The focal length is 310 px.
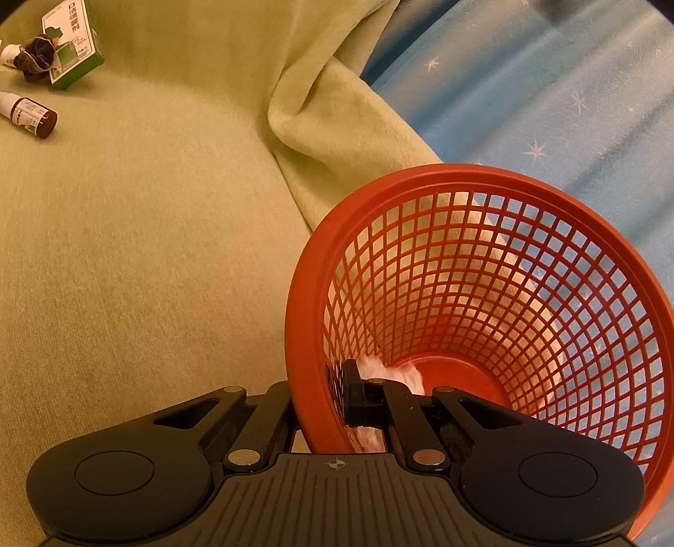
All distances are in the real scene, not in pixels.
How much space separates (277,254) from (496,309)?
19.6cm

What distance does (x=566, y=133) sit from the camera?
0.39 meters

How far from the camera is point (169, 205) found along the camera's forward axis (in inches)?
8.52

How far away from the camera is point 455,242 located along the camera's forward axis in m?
0.19

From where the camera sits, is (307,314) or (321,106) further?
(321,106)

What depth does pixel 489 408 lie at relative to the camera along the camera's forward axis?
75 mm

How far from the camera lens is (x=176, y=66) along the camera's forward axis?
28.6 cm

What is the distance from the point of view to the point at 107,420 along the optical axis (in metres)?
0.11

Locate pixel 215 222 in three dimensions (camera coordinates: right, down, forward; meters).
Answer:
(-0.105, -0.069, 0.247)

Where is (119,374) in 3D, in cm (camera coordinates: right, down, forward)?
(-10.7, 3.4, 12.4)

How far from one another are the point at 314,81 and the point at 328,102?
5.1 centimetres

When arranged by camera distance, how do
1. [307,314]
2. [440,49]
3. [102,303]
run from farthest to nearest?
[440,49] → [102,303] → [307,314]

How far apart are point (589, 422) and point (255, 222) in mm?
329

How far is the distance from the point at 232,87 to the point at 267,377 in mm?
399

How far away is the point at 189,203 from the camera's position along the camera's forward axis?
0.23 metres

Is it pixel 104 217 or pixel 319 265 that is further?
pixel 104 217

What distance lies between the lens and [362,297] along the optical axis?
182 millimetres
